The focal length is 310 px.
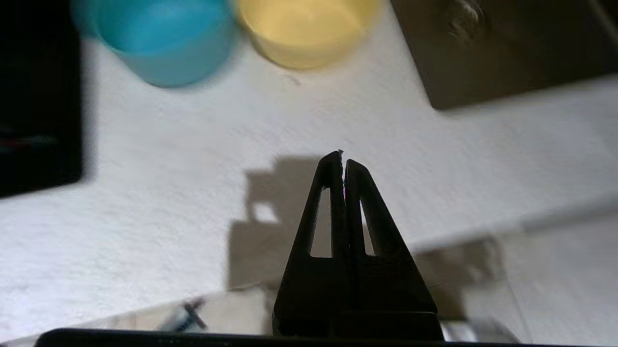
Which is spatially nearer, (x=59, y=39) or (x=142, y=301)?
(x=142, y=301)

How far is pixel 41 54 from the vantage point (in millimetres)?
301

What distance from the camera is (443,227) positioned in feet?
0.798

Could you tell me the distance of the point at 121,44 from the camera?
289mm

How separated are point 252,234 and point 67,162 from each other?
0.571 feet

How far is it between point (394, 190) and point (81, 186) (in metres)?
0.260

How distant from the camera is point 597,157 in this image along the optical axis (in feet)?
0.858

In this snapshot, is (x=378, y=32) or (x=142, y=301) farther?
(x=378, y=32)

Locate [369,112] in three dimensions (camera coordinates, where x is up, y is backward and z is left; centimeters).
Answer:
(5.8, -27.7, -5.3)

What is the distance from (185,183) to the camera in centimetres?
25.8

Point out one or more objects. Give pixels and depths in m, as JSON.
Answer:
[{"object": "blue bowl", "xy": [167, 38], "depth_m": 0.304}]

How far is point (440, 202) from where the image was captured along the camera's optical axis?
250mm

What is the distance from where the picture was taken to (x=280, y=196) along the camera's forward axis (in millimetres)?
254

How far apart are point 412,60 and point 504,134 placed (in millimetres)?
107

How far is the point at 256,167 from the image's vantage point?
0.262 meters

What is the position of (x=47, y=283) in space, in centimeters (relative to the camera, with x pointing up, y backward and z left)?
(-8.1, -23.4, 19.9)

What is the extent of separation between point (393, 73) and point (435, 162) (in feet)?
0.307
